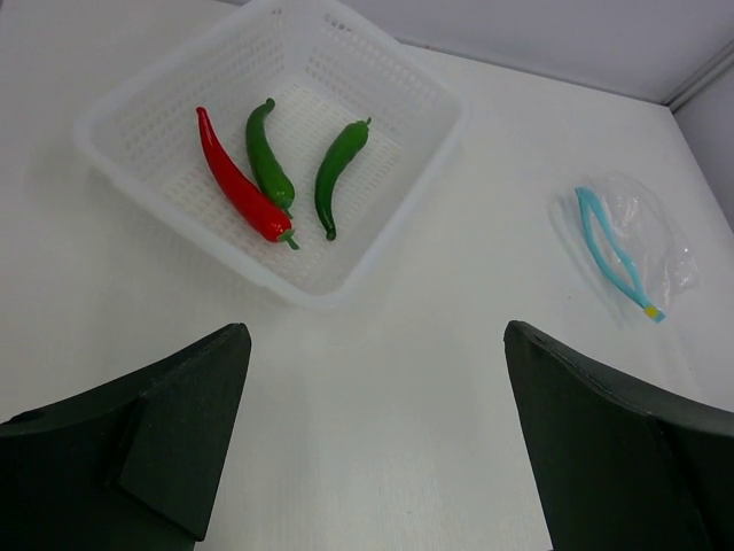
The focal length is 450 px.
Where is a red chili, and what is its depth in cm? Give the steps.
Location: (260, 212)
Endpoints: (199, 132), (284, 241)
Apparent size = √((284 - 199)² + (241 - 132)²) = 138 px
Real size ≈ 14.5 cm
Depth = focal length × real size / apparent size = 450 × 14.5 / 138 = 47.3 cm
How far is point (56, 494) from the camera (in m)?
0.06
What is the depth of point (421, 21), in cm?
69.1
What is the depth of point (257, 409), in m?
0.40
